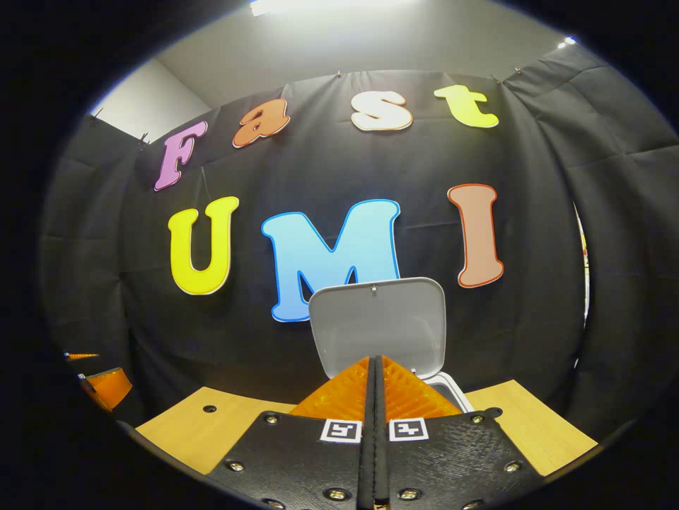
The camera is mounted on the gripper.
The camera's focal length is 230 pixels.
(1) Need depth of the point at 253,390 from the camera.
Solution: 58.2 centimetres.
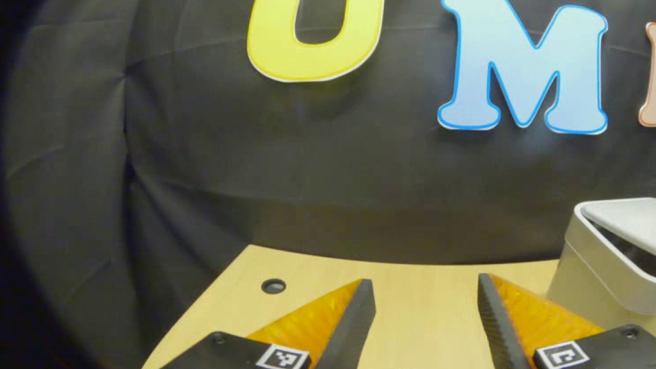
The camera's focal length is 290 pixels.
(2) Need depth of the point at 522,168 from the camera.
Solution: 46.5 centimetres.
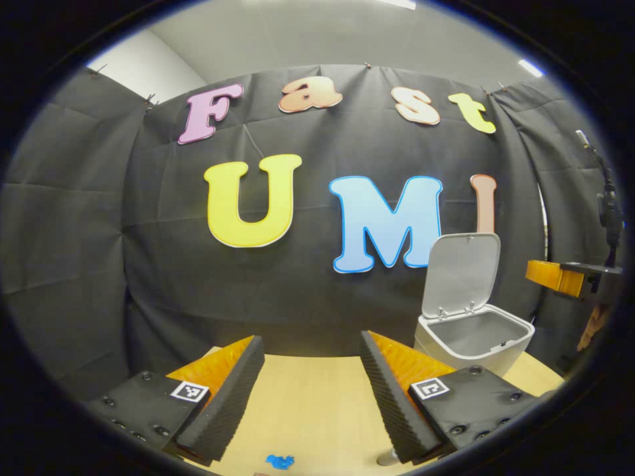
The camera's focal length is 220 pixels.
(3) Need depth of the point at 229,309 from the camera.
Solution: 64.6 centimetres.
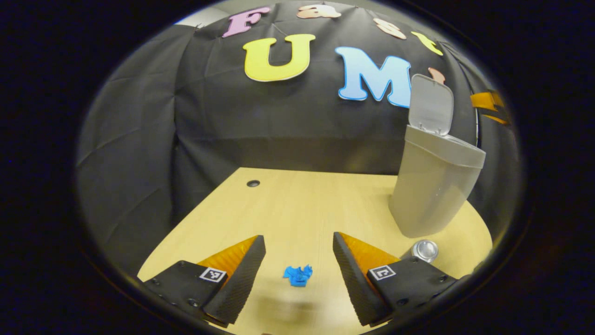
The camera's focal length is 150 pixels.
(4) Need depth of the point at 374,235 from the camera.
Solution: 32.9 centimetres.
